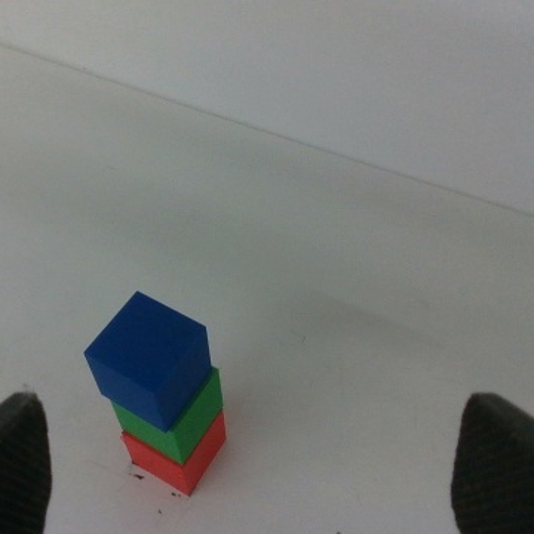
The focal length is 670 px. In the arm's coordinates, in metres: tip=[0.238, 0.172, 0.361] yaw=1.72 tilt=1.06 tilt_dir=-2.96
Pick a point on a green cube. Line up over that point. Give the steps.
Green cube: at (174, 442)
Going straight down, the gripper lands: below the picture
Error right in the picture: about -0.046 m
Error up in the picture: about 0.127 m
Picture right, in the arm's axes = (cos(yaw), sin(yaw)) = (cos(1.72), sin(1.72)) = (-0.149, 0.989)
Picture up, in the arm's axes = (-sin(yaw), cos(yaw)) = (-0.989, -0.149)
Move = error right * picture right + error up * picture up = -0.046 * (-0.149, 0.989) + 0.127 * (-0.989, -0.149) = (-0.119, -0.064) m
New position = tip + move = (0.238, 0.172) + (-0.119, -0.064) = (0.119, 0.108) m
Distance to move = sqrt((-0.119)^2 + (-0.064)^2) = 0.135 m
Lined up before the move (within 0.02 m)? 0.135 >= 0.02, so no
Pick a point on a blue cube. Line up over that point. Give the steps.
Blue cube: at (147, 353)
Going straight down, the gripper lands: below the picture
Error right in the picture: about -0.054 m
Error up in the picture: about 0.149 m
Picture right, in the arm's axes = (cos(yaw), sin(yaw)) = (cos(1.72), sin(1.72)) = (-0.149, 0.989)
Picture up, in the arm's axes = (-sin(yaw), cos(yaw)) = (-0.989, -0.149)
Move = error right * picture right + error up * picture up = -0.054 * (-0.149, 0.989) + 0.149 * (-0.989, -0.149) = (-0.139, -0.076) m
New position = tip + move = (0.238, 0.172) + (-0.139, -0.076) = (0.099, 0.096) m
Distance to move = sqrt((-0.139)^2 + (-0.076)^2) = 0.158 m
Lined up before the move (within 0.02 m)? 0.158 >= 0.02, so no
